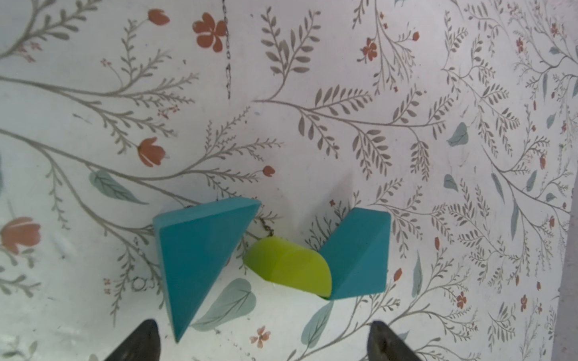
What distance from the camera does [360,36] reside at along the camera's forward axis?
181mm

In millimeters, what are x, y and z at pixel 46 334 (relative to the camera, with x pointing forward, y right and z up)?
(93, -93, -55)

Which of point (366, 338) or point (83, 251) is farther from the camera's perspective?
point (366, 338)

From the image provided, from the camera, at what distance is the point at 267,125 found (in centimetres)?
14.3

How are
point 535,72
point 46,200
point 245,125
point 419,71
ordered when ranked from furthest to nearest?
point 535,72 > point 419,71 > point 245,125 > point 46,200

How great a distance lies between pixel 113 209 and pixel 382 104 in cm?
17.4

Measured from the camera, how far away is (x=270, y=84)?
14.4 cm

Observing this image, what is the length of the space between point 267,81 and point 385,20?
107mm

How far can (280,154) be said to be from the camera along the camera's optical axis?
148mm

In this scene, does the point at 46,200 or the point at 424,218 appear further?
the point at 424,218

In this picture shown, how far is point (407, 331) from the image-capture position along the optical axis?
0.211m

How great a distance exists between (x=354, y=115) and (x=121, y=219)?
0.474 feet

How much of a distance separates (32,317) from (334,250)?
13.7 cm

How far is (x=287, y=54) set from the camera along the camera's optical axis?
15.0cm

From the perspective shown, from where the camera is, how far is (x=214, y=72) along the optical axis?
128 mm

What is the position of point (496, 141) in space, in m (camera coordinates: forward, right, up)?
(0.281, 0.200, 0.036)

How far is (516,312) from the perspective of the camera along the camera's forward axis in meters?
0.311

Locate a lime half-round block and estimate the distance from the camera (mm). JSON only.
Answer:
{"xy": [288, 267], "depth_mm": 115}
